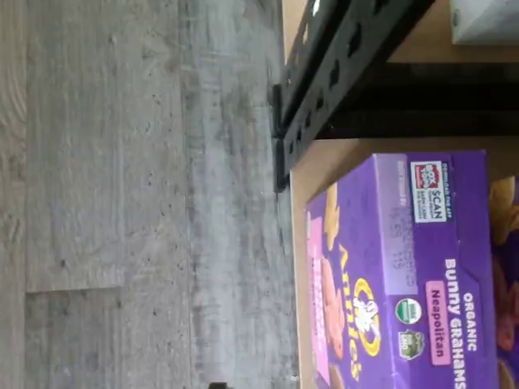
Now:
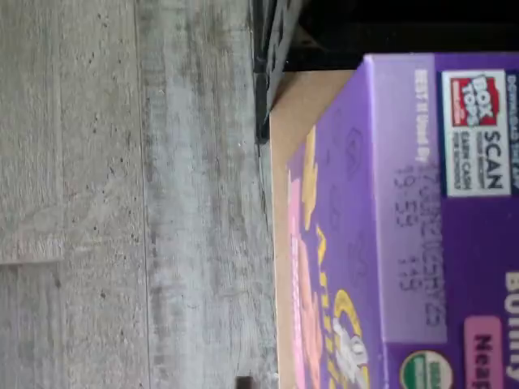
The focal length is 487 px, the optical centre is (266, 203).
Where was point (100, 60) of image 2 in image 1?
[154, 129]
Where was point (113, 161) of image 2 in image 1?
[164, 207]
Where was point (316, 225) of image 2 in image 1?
[339, 245]
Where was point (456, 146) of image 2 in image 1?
[419, 197]
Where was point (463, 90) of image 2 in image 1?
[421, 171]
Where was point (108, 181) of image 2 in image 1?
[159, 222]
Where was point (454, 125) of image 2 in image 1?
[417, 187]
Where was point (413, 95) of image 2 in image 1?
[397, 173]
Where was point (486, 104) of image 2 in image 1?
[432, 177]
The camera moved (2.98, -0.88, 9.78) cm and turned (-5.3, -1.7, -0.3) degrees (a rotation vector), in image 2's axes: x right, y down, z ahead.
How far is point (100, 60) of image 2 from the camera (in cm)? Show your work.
Match in image 1: (154, 129)
Lens distortion: small
With the camera's turn undone = (154, 129) rotated by (5.3, 1.7, 0.3) degrees = (168, 82)
Shift in x = 168 − 100 = 68 px
Pixels from centre = 168 − 266 = -98 px
Depth = (focal length × move right − pixels from centre × move ahead) ÷ shift = (487 × 2.98 − (-98) × 9.78) ÷ 68 = (1451.26 − (-958.44)) ÷ 68 = 2409.7 ÷ 68 = 35.4 cm
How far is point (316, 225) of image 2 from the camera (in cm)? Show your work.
Match in image 1: (339, 245)
Lens distortion: small
With the camera's turn undone = (339, 245) rotated by (5.3, 1.7, 0.3) degrees = (353, 200)
Shift in x = 353 − 316 = 37 px
Pixels from centre = 353 − 266 = 87 px
Depth = (focal length × move right − pixels from centre × move ahead) ÷ shift = (487 × 2.98 − 87 × 9.78) ÷ 37 = (1451.26 − 850.86) ÷ 37 = 600.4 ÷ 37 = 16.2 cm
